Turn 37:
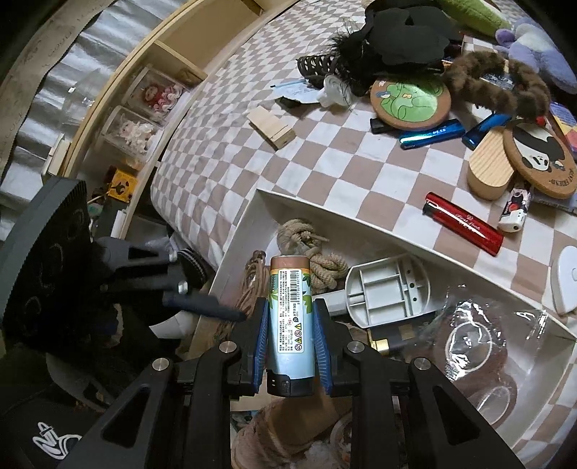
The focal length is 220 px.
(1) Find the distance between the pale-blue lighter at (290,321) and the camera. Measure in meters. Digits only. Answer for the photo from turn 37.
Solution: 0.109
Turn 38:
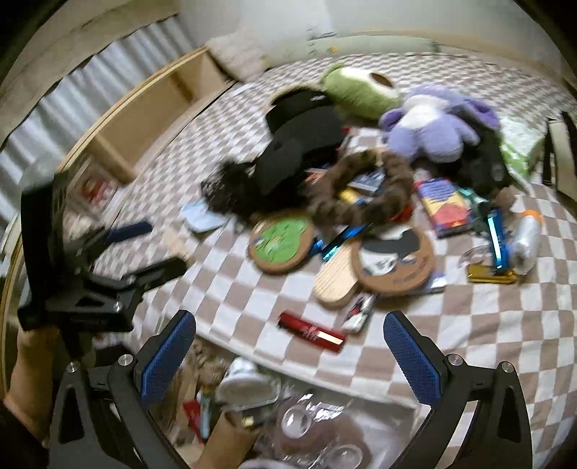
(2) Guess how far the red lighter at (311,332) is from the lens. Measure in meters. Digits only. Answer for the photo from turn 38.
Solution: 0.230
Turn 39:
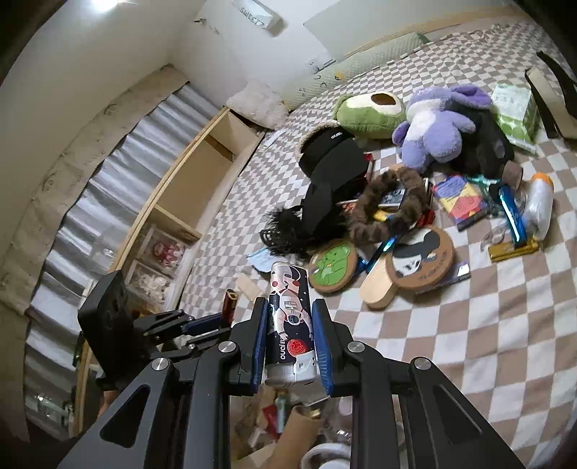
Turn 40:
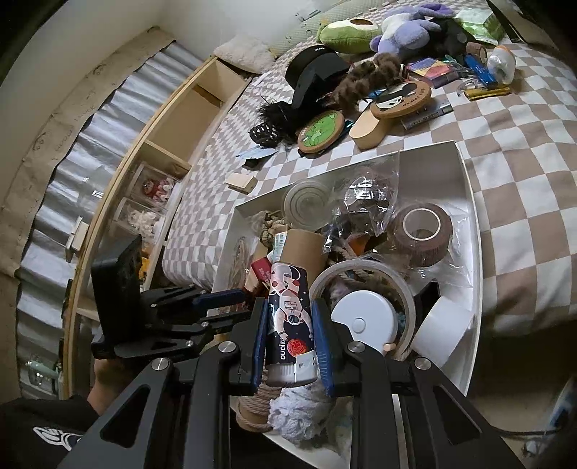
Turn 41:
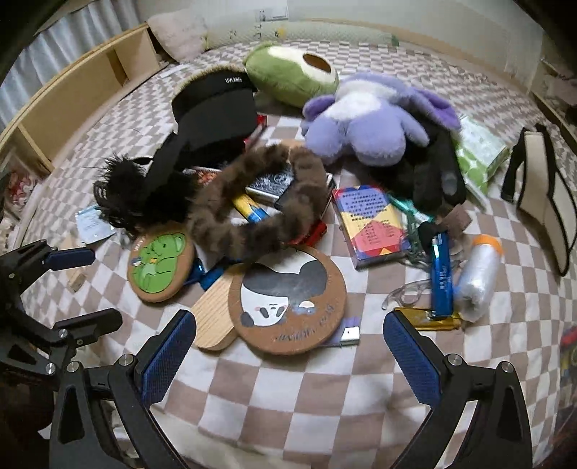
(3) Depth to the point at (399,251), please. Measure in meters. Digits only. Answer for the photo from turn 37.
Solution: 0.145
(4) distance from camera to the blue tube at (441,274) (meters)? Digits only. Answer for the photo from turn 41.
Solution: 0.172
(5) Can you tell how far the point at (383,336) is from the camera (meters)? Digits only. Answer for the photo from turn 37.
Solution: 0.131
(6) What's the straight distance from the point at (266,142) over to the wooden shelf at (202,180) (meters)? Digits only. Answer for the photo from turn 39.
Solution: 0.420
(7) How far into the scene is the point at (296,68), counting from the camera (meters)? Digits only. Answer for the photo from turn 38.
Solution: 0.803
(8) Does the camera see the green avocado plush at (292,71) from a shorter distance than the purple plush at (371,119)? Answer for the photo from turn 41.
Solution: No.
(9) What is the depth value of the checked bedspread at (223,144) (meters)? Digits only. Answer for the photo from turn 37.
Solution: 0.366
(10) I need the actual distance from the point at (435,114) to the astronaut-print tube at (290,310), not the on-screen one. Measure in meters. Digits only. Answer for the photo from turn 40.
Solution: 0.288
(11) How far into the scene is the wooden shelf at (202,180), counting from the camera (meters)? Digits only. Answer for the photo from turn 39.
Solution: 1.163
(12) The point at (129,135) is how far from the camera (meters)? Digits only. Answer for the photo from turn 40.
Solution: 0.843
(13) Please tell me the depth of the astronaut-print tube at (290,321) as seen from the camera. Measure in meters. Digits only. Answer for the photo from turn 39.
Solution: 0.104
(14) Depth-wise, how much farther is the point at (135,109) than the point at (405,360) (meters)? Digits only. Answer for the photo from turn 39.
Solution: 0.693
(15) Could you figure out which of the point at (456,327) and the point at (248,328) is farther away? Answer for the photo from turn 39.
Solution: point at (456,327)
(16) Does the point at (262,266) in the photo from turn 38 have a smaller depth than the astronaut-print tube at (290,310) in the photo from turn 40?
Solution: No.
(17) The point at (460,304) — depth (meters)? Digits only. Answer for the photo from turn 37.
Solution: 0.100
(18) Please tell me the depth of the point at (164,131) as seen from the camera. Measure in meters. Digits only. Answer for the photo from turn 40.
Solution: 0.924
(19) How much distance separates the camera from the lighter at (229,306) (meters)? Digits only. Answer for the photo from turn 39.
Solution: 0.207
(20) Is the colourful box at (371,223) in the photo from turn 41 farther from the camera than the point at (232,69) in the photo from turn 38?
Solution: No.
